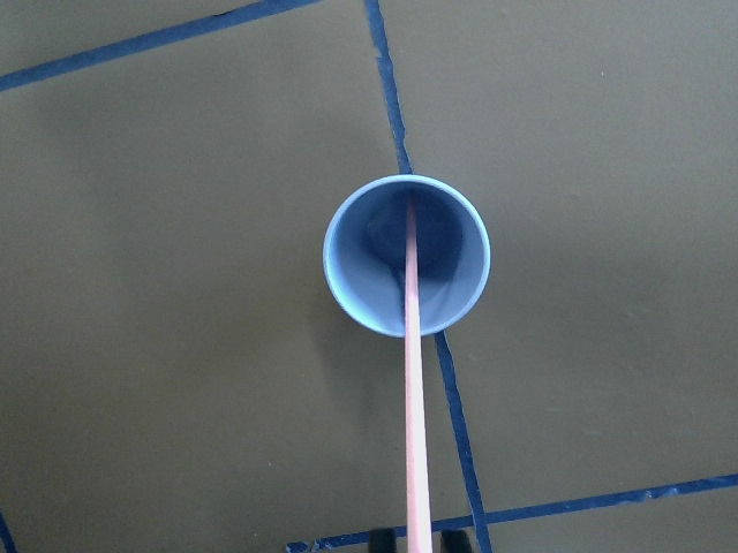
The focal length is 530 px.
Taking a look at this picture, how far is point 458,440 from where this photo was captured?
1.321ft

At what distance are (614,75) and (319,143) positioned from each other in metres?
0.195

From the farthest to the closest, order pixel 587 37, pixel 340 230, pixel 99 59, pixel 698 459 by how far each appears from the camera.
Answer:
pixel 698 459 → pixel 99 59 → pixel 587 37 → pixel 340 230

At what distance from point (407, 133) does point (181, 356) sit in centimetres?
23.6

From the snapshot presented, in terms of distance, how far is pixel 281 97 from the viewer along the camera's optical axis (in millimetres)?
359

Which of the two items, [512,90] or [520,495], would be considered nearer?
[512,90]

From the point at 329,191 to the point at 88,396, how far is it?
0.827 feet

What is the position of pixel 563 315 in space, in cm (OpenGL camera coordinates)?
(13.6, -2.8, -37.6)

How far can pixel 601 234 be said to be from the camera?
0.362 m

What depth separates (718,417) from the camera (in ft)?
1.255

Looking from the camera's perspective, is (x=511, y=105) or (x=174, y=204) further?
(x=174, y=204)

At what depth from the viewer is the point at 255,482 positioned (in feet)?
1.390

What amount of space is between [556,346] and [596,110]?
0.163m

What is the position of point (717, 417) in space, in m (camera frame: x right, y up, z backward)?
(0.250, -0.103, -0.382)

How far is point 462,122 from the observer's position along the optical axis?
35.3cm

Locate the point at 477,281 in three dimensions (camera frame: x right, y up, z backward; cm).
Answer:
(5.5, -0.4, -27.1)

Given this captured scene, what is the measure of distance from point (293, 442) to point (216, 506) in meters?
0.088

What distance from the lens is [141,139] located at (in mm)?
372

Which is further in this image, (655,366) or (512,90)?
(655,366)

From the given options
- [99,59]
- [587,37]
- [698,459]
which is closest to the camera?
[587,37]

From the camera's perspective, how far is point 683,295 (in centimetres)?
36.6

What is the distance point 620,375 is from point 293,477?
25.9 centimetres

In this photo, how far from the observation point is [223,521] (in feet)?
1.423
